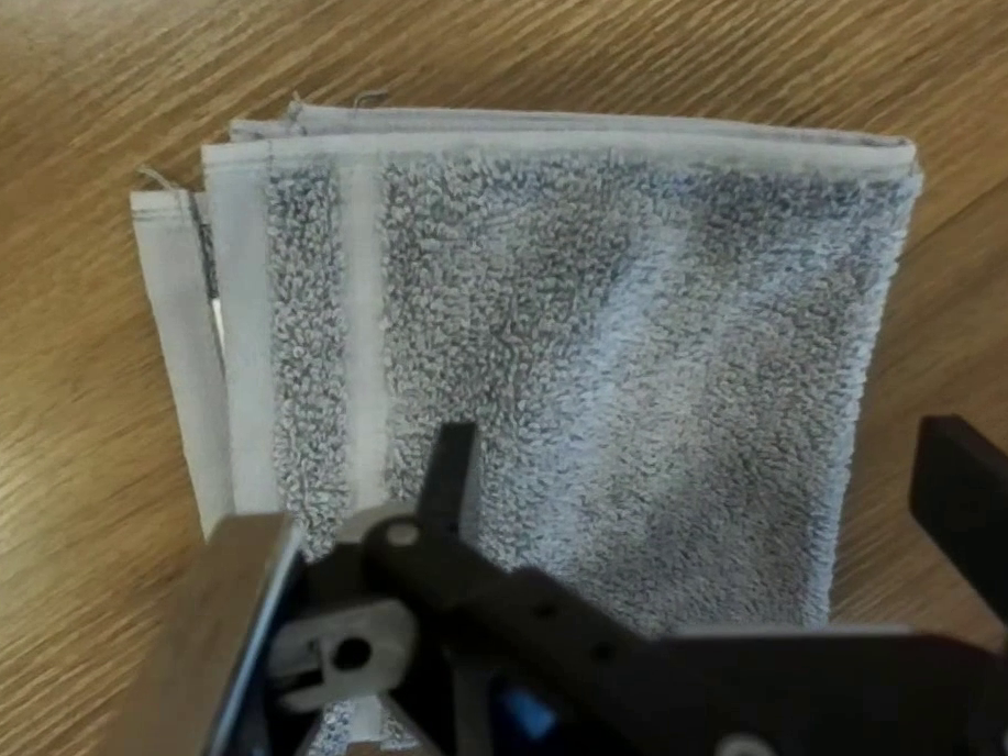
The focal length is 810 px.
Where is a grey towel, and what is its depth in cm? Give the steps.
Pixel: (565, 329)
Edges: (222, 334), (861, 392)
Size in pixels = √((861 − 222)² + (392 − 334)²) = 642 px
Actual size ≈ 16.0 cm
Depth = focal length × actual size ÷ size in pixels = 810 × 16.0 ÷ 642 = 20.2 cm
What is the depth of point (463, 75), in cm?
19.7
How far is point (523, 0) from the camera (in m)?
0.194
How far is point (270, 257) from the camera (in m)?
0.192
